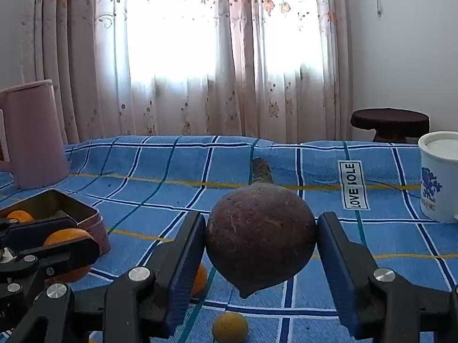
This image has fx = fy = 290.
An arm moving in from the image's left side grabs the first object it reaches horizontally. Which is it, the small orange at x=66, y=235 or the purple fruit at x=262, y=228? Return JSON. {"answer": "the small orange"}
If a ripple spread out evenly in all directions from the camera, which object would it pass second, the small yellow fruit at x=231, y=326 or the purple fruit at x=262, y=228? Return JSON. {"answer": "the small yellow fruit"}
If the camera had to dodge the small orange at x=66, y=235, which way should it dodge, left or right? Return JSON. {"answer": "right"}
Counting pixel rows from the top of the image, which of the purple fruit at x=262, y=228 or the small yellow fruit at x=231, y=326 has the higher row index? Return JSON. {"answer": "the small yellow fruit"}
